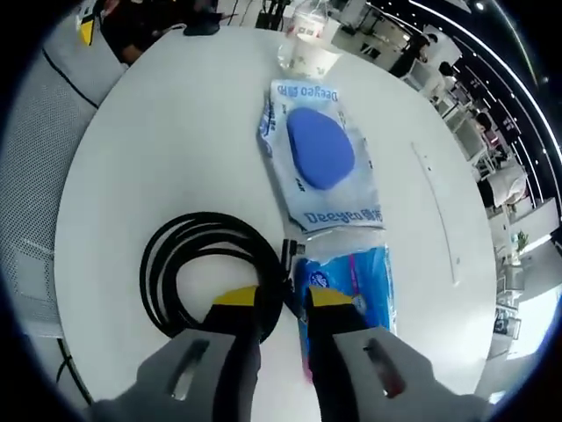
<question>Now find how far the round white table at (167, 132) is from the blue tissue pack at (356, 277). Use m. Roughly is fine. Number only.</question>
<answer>0.23</answer>
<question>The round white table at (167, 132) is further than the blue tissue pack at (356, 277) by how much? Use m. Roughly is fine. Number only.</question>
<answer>0.03</answer>
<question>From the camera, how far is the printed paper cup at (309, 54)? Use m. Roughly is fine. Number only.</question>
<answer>0.19</answer>
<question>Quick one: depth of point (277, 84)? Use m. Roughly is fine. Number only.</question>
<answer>0.21</answer>
